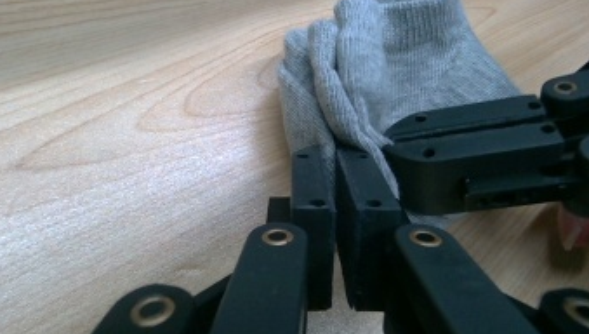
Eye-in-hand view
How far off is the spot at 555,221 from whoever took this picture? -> Approx. 5.8 inches.
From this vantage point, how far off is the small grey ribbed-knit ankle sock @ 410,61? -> Approx. 4.1 inches.
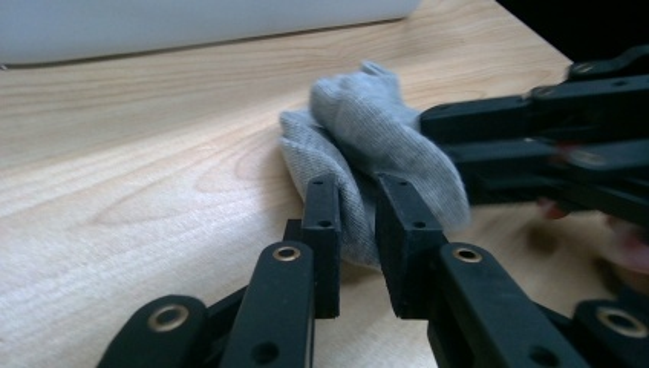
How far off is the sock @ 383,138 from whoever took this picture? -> Approx. 3.6 inches.
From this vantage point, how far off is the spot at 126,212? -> Approx. 4.0 inches.
